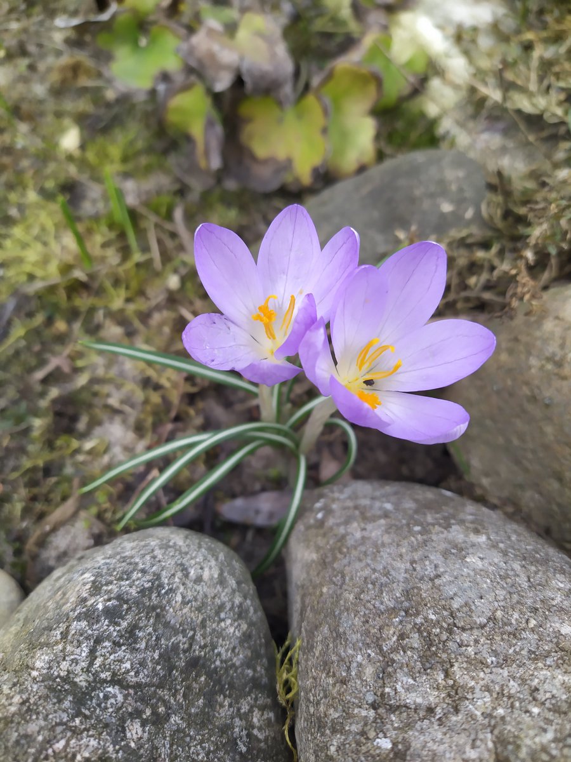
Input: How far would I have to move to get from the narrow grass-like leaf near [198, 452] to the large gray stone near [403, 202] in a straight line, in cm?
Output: ~11.8 cm
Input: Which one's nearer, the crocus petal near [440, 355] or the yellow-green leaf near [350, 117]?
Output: The crocus petal is closer.
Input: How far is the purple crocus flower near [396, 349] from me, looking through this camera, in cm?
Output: I'd estimate 18.4 cm.
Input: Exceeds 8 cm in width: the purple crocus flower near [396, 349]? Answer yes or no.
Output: No
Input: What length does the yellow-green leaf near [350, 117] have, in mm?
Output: It measures roughly 45 mm.
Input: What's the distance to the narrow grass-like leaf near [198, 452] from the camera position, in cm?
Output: Estimated at 21.4 cm.
